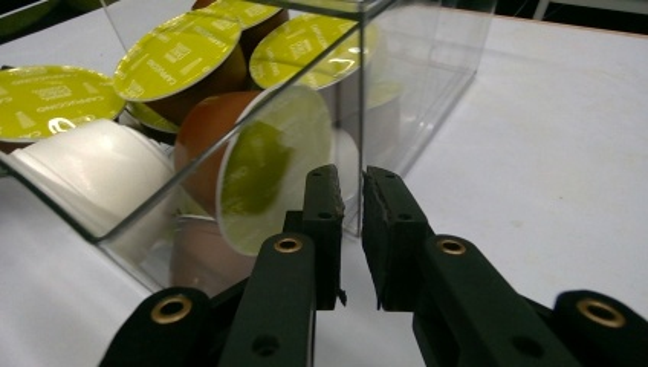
<question>distance from the surface at x=518, y=199 to the surface at x=579, y=75?
A: 157 millimeters
B: 85 millimeters
C: 289 millimeters
D: 532 millimeters</question>
<answer>A</answer>
<question>What's the camera's distance to the box at x=427, y=69?
A: 75 millimeters
B: 165 millimeters</question>
<answer>B</answer>
<question>Looking at this photo, what's the depth of the surface at x=604, y=35?
A: 549 millimeters
B: 93 millimeters
C: 168 millimeters
D: 304 millimeters</question>
<answer>D</answer>
